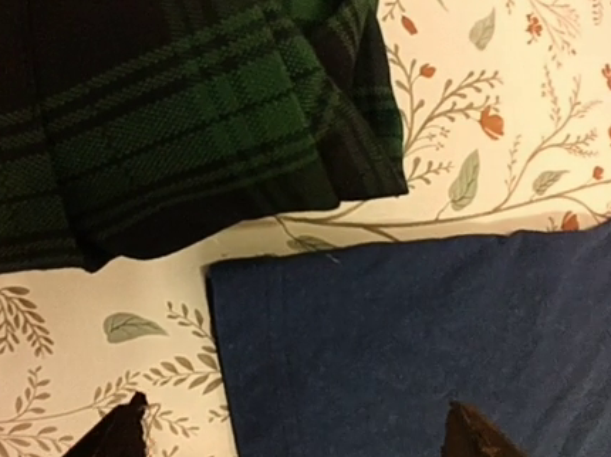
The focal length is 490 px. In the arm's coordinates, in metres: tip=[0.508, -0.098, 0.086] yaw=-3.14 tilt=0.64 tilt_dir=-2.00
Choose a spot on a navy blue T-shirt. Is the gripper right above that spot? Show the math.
Navy blue T-shirt: at (598, 342)
Going straight down, the gripper lands at: (228, 351)
Offset right in the picture ~ 0.207 m
Offset up in the picture ~ -0.021 m
Picture right, in the arm's axes = (cos(yaw), sin(yaw)) = (cos(-3.14), sin(-3.14)) = (-1.000, -0.002)
Picture up, in the arm's axes = (-sin(yaw), cos(yaw)) = (0.002, -1.000)
Move = offset right * picture right + offset up * picture up = 0.207 * (-1.000, -0.002) + (-0.021) * (0.002, -1.000) = (-0.207, 0.021) m
New position = tip + move = (0.508, -0.098) + (-0.207, 0.021) = (0.301, -0.077) m
Length of the move = sqrt((-0.207)**2 + 0.021**2) = 0.208 m
Lined up (within 0.02 m)? 0.208 >= 0.02, so no
